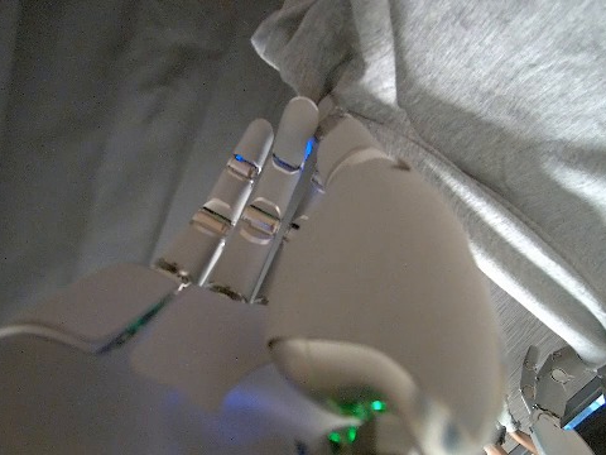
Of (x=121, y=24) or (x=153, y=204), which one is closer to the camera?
(x=121, y=24)

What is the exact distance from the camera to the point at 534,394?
0.311 m

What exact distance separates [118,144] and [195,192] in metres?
0.123

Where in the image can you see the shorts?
(540, 139)

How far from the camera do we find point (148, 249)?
47.5 centimetres

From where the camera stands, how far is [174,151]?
0.428m

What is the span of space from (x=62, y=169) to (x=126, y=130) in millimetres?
103

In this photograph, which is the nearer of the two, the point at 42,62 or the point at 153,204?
the point at 42,62

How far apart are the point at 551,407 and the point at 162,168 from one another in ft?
1.846

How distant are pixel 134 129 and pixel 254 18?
22.4 centimetres

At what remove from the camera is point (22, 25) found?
0.317m

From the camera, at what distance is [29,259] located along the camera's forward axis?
0.416 metres

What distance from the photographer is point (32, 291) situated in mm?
436

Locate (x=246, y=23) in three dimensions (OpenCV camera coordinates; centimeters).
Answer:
(-8.0, -26.3, 39.5)

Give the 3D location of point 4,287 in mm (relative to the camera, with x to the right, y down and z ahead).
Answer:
(-468, 87, 419)

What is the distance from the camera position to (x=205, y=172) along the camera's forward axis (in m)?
0.457

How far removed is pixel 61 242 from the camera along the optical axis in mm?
422

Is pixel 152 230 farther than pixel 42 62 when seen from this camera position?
Yes
